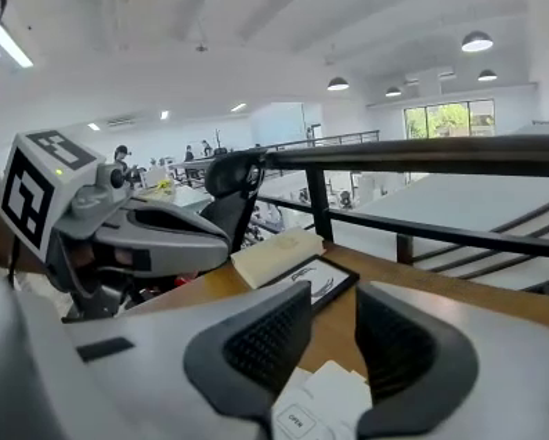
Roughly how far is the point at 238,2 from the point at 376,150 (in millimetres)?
4241

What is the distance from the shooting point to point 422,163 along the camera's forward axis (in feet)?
1.186

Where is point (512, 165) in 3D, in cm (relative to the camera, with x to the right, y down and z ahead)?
(41.3, -7.7, 20.7)

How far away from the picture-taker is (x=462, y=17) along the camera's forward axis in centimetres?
175.2

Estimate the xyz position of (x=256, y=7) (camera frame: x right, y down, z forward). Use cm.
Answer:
(-62.5, -374.3, 272.5)

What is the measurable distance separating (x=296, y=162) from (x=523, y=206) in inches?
70.95

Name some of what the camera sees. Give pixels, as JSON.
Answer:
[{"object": "pack", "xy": [310, 429]}]

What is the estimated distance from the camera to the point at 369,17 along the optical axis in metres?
2.598

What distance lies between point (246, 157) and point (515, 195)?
1926 millimetres

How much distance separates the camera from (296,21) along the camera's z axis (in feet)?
10.117

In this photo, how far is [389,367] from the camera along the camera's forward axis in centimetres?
7.6

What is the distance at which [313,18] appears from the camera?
2950mm

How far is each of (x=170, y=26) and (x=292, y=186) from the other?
442.3cm

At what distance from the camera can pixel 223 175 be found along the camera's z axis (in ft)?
2.268

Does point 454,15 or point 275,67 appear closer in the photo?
point 454,15

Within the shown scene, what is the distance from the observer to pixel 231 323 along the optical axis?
79 millimetres

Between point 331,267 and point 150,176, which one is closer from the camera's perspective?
point 331,267

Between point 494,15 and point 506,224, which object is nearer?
point 506,224
